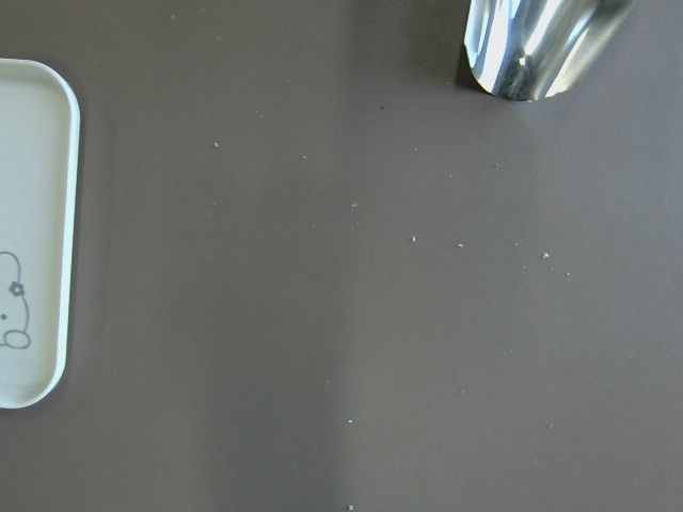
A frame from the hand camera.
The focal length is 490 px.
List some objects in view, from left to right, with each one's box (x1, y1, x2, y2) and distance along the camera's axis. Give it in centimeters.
white plastic tray: [0, 59, 80, 409]; 31.8 cm
shiny metal cup: [464, 0, 636, 101]; 28.1 cm

